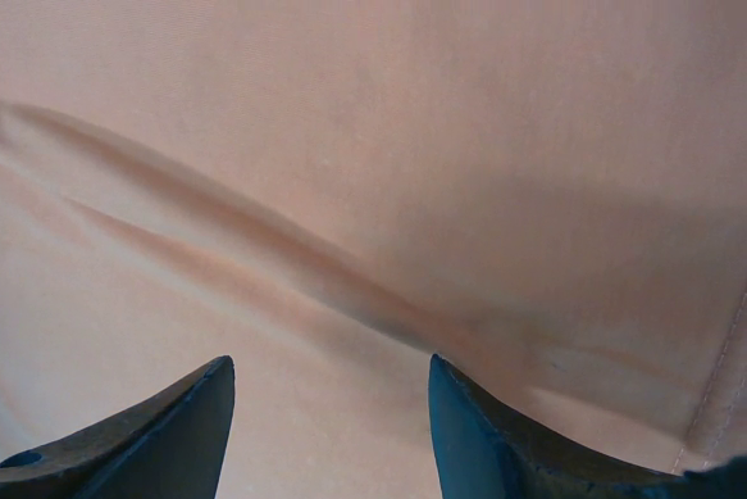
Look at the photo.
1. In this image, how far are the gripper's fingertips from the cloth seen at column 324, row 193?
2.1 in
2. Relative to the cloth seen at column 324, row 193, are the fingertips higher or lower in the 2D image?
lower
